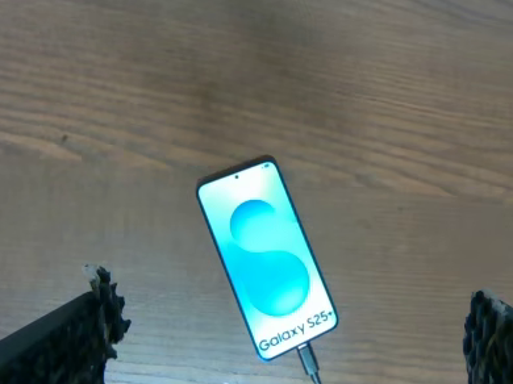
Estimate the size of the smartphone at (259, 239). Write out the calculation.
Actual size ≈ 16.3 cm
Edge pixels: (231, 168), (301, 344)
Size in pixels = √((301 − 231)² + (344 − 168)²) = 189 px
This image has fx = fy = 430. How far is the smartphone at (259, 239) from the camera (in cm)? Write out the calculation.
Depth = focal length × actual size ÷ size in pixels = 430 × 16.3 ÷ 189 = 37.1 cm
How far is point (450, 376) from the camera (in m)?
0.393
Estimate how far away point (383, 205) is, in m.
0.410
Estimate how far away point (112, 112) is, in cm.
36.9
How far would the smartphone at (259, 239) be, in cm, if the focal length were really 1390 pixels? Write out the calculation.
Depth = focal length × actual size ÷ size in pixels = 1390 × 16.3 ÷ 189 = 119.9 cm
